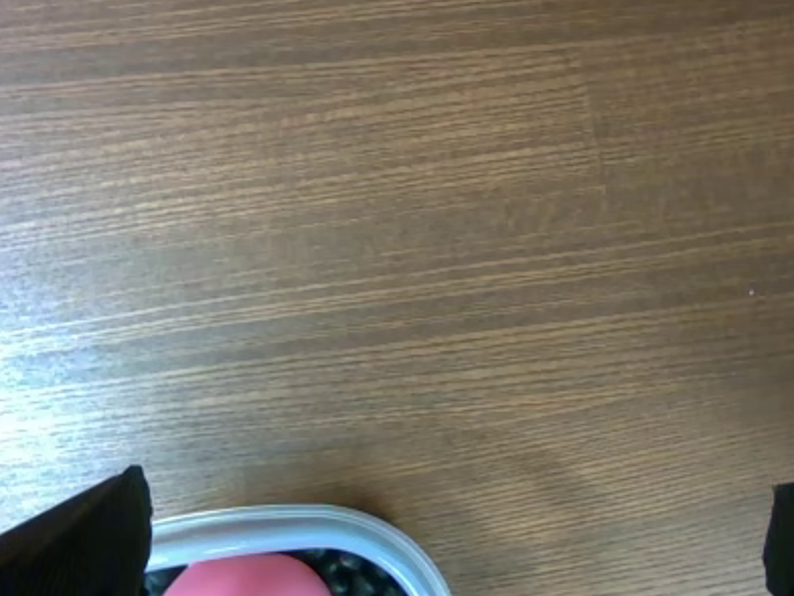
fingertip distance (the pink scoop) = 5.6 inches
